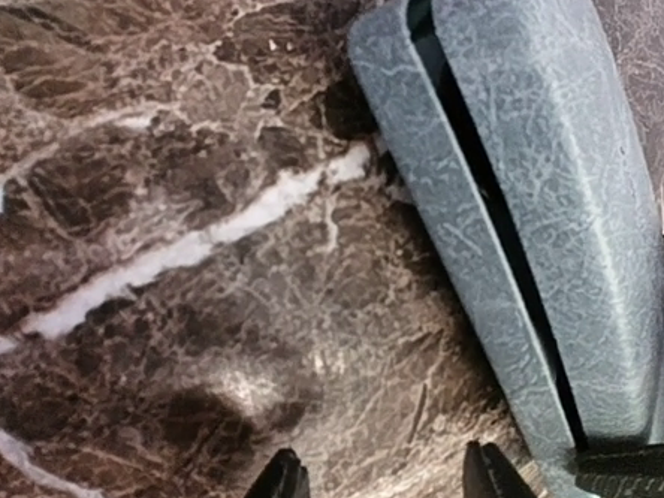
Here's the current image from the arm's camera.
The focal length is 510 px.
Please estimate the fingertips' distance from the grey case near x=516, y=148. 6.6 cm
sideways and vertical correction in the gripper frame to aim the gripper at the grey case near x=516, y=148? 2.2 cm to the right, 5.9 cm up
